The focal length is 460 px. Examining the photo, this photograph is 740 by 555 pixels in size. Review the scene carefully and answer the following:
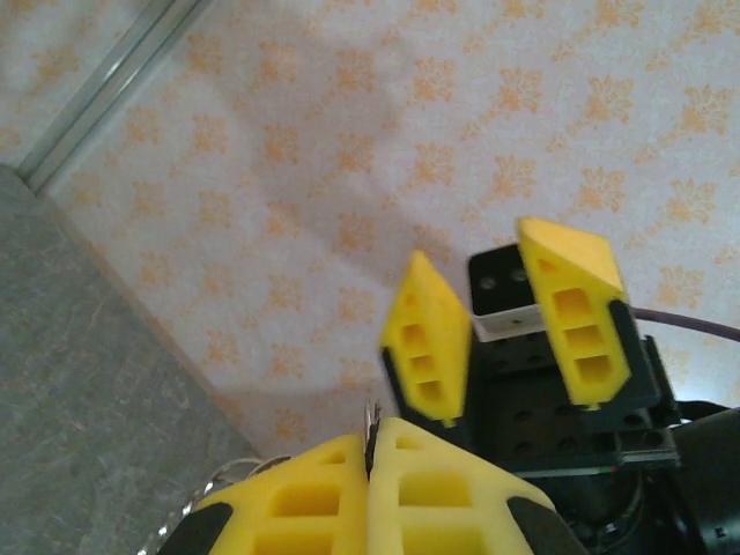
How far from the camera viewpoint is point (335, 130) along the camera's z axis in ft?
1.787

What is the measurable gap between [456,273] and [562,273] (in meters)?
0.410

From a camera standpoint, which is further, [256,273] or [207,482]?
[256,273]

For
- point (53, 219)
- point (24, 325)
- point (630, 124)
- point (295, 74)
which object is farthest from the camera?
point (53, 219)

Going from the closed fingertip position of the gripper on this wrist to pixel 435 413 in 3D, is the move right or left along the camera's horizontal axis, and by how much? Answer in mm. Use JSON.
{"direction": "right", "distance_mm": 26}

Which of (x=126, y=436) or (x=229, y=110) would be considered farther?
(x=229, y=110)

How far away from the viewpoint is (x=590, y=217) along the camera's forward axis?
0.512 metres

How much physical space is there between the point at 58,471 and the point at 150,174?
370 mm

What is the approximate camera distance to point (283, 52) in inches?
21.12

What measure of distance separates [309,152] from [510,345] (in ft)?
1.344

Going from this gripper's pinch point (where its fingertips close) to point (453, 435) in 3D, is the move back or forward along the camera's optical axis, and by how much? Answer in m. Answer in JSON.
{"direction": "forward", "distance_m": 0.082}

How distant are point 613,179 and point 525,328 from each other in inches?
13.48

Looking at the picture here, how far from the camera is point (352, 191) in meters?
0.555

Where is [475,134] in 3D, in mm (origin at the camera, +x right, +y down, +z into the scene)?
(127, -164, 518)

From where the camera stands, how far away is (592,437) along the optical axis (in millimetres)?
163

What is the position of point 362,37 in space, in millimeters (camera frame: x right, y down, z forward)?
(-2, -276, 518)

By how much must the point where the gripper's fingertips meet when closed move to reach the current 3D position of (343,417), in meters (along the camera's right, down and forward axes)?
(-0.029, 0.154, 0.521)

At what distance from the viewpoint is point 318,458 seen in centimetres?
7.8

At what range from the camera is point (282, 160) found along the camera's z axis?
56.3 centimetres

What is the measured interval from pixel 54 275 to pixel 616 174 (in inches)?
25.43

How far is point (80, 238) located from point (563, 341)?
67.7 centimetres

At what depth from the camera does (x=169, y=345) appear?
2.105 ft

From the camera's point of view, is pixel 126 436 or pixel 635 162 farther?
pixel 635 162

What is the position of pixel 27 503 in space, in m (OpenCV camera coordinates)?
(-0.265, 0.177, 0.354)

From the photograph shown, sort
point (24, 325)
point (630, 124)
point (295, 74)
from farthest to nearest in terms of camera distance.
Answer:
1. point (295, 74)
2. point (630, 124)
3. point (24, 325)

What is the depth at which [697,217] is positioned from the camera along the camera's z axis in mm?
491

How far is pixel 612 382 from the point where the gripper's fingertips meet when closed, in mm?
96
